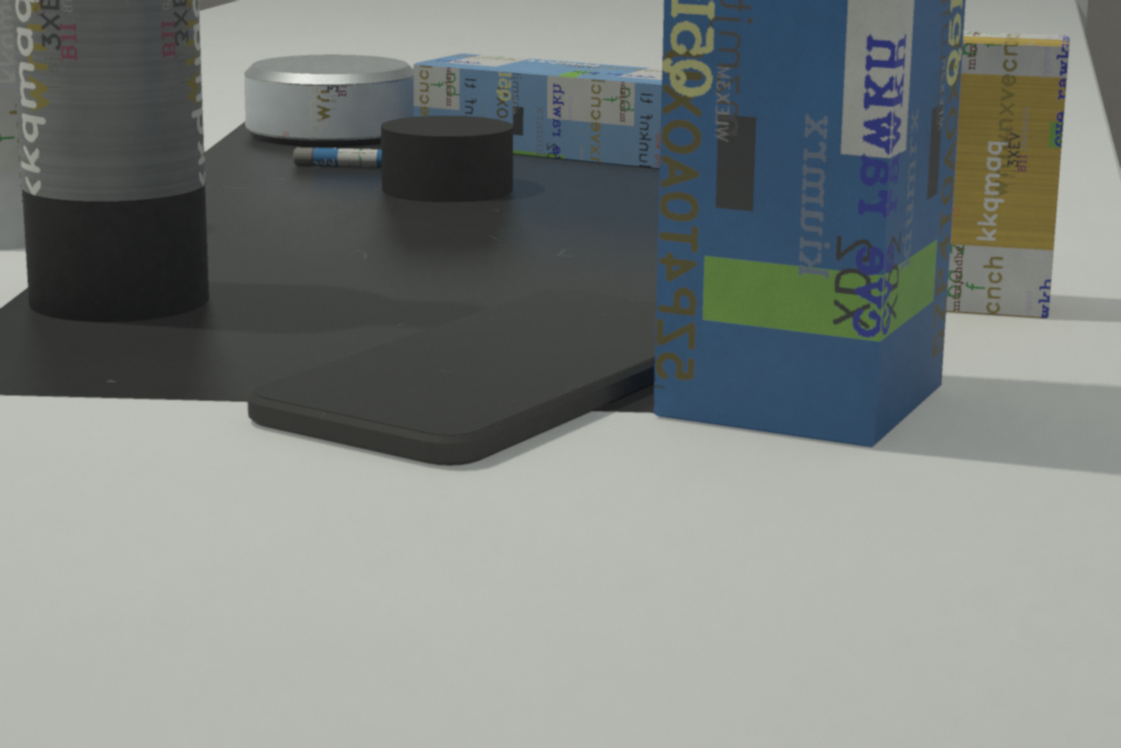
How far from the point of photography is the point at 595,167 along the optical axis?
0.967 m

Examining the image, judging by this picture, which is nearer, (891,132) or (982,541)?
(982,541)

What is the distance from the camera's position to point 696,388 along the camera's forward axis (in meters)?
0.579

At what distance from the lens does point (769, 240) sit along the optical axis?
56.0 centimetres

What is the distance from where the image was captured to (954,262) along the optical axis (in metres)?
0.704

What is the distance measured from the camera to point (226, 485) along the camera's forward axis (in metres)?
0.527

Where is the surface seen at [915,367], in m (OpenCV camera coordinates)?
(0.100, -0.002, 0.589)

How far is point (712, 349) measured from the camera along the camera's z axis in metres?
0.575

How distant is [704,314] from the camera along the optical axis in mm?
573

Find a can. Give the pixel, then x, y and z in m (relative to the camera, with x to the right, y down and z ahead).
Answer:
(326, 99), at (-0.112, -0.131, 1.003)

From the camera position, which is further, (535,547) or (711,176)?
(711,176)

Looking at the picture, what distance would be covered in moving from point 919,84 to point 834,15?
0.035 meters

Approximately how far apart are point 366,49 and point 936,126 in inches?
33.64

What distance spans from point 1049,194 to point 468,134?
10.99 inches

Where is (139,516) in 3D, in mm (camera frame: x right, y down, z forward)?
(-101, 34, 505)

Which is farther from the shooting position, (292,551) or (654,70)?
(654,70)

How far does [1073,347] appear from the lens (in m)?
0.667

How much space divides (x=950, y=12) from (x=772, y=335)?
10.2cm
